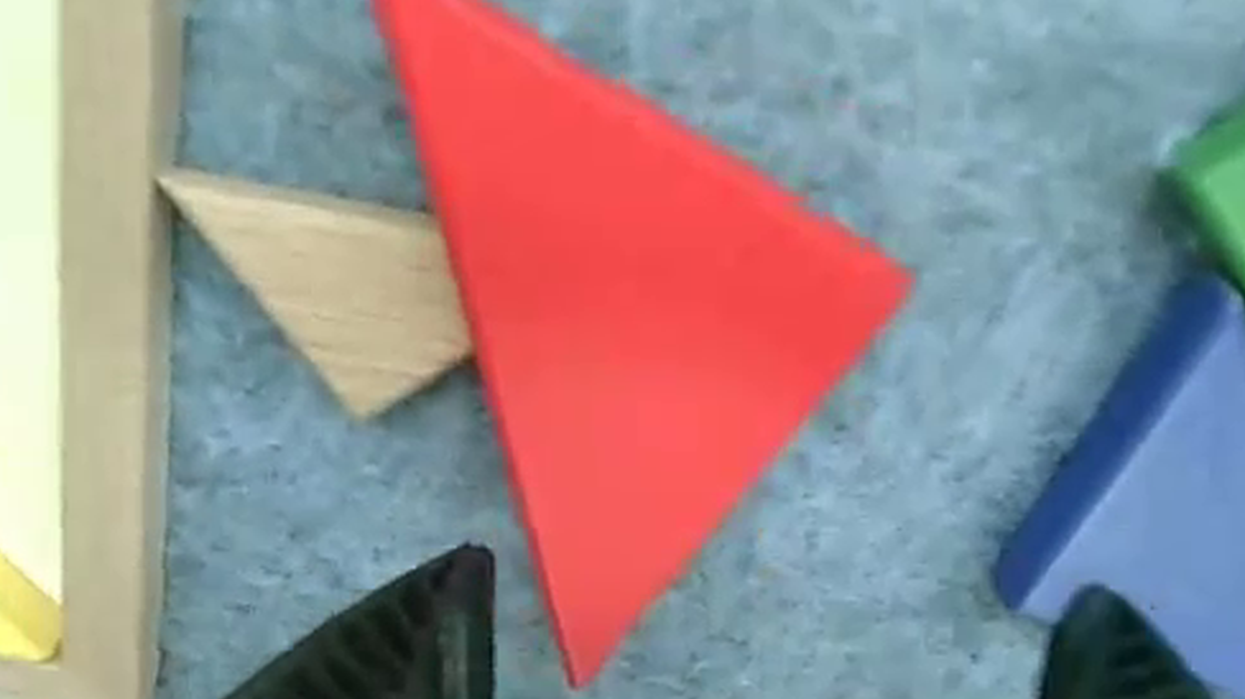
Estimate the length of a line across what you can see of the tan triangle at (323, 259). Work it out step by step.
True size ≈ 1.7 cm
Edge pixels: (266, 308), (385, 208)
Size in the image = √((385 − 266)² + (308 − 208)²) = 155 px
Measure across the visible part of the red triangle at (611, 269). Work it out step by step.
True size ≈ 3.6 cm
Edge pixels: (468, 311), (811, 212)
Size in the image = √((811 − 468)² + (311 − 212)²) = 357 px
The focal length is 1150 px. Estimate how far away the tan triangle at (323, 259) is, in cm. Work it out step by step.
Depth = focal length × true size ÷ size in the image = 1150 × 1.7 ÷ 155 = 12.6 cm
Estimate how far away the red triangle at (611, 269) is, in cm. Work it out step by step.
Depth = focal length × true size ÷ size in the image = 1150 × 3.6 ÷ 357 = 11.6 cm
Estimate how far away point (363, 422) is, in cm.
14.3
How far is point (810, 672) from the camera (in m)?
0.158
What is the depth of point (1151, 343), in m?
0.134
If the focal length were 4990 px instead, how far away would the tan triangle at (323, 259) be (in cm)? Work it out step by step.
Depth = focal length × true size ÷ size in the image = 4990 × 1.7 ÷ 155 = 54.7 cm
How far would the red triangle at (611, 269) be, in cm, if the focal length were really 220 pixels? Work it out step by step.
Depth = focal length × true size ÷ size in the image = 220 × 3.6 ÷ 357 = 2.2 cm
